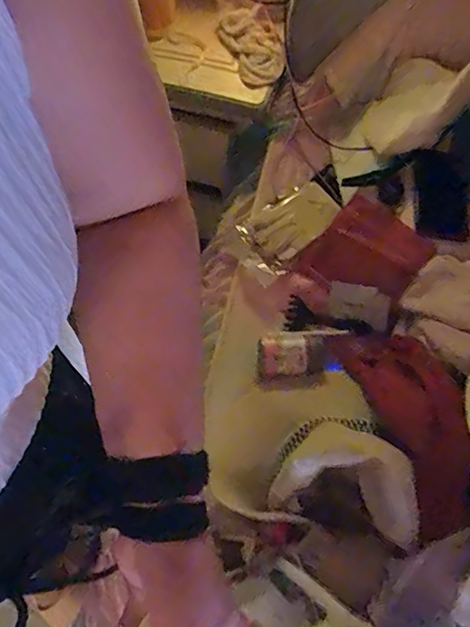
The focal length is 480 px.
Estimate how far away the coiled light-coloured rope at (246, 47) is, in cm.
79.8
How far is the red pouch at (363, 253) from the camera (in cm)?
69.3
